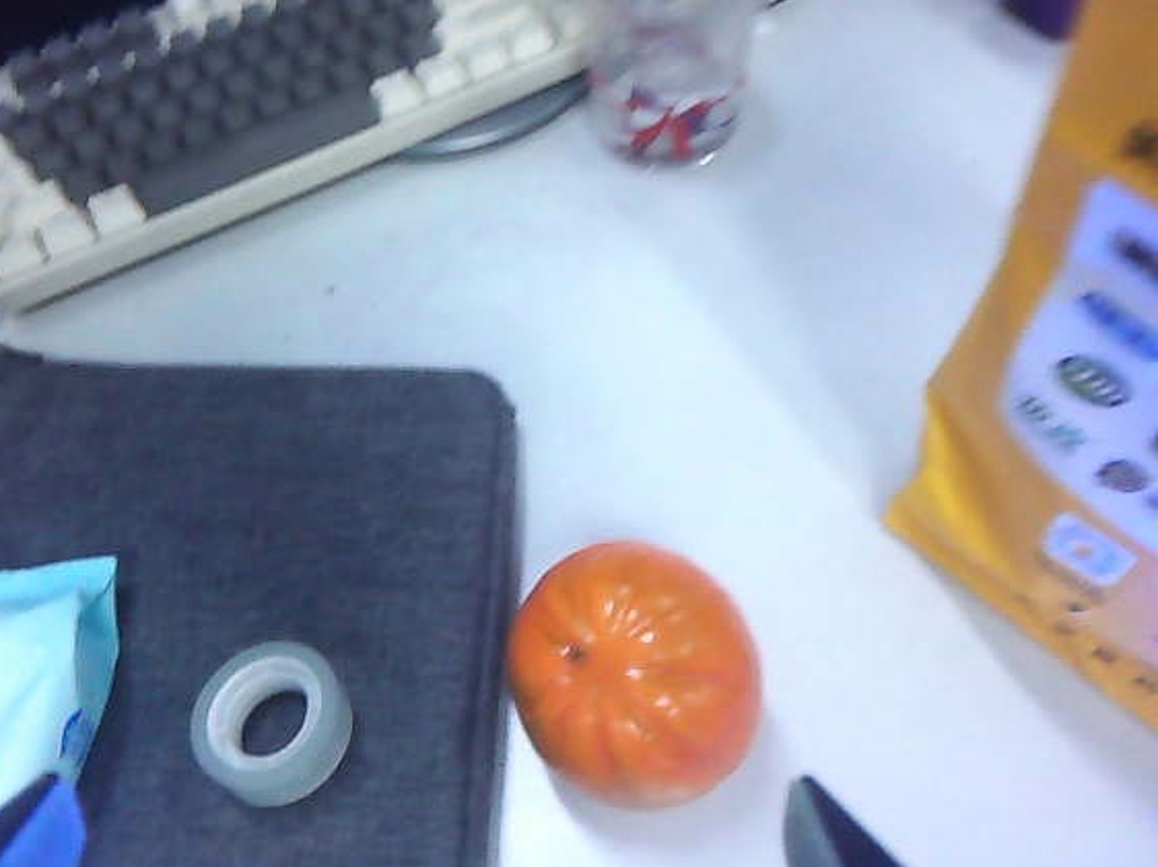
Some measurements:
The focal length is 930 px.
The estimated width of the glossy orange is 71 mm.
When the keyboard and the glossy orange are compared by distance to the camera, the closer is the glossy orange.
